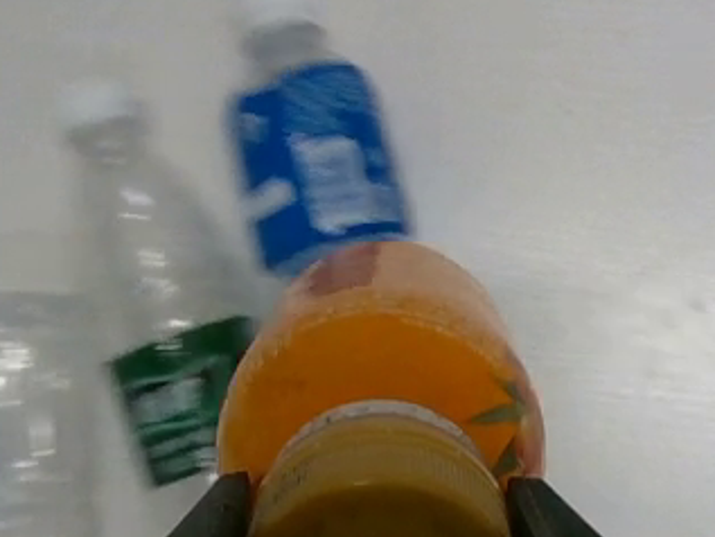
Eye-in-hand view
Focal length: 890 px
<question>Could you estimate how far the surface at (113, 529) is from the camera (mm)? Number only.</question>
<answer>402</answer>
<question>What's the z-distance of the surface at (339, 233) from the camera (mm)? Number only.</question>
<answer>342</answer>
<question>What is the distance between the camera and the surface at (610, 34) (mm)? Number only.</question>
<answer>382</answer>
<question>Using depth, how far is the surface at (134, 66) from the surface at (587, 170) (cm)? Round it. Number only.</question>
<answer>21</answer>
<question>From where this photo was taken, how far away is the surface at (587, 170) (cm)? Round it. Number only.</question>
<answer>38</answer>
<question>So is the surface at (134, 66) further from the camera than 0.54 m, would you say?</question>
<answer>No</answer>
